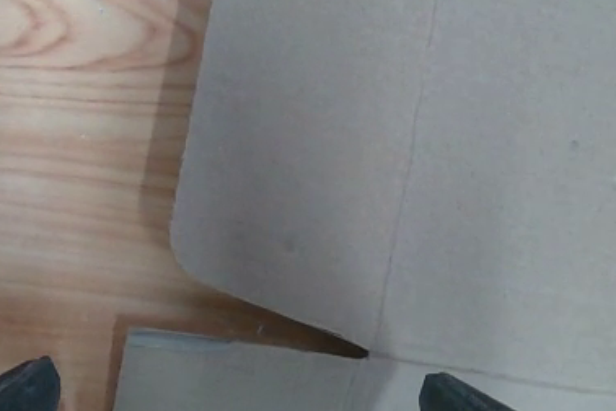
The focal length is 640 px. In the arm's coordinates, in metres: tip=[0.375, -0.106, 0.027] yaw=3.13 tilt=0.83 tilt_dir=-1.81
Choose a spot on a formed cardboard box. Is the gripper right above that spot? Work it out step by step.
Formed cardboard box: at (470, 144)
Spot straight below the gripper: (224, 370)
Gap right in the image ≈ 0.066 m
Gap up in the image ≈ 0.061 m
Image right, in the arm's axes = (cos(yaw), sin(yaw)) = (cos(3.13), sin(3.13)) = (-1.000, 0.012)
Image up, in the arm's axes = (-sin(yaw), cos(yaw)) = (-0.012, -1.000)
Move = gap right × image right + gap up × image up = 0.066 × (-1.000, 0.012) + 0.061 × (-0.012, -1.000) = (-0.067, -0.060) m
Target = tip + move = (0.375, -0.106) + (-0.067, -0.060) = (0.308, -0.166) m
Length of the move = √((-0.067)² + (-0.060)²) = 0.090 m
Lined up (within 0.02 m)? 0.090 ≥ 0.02, so no
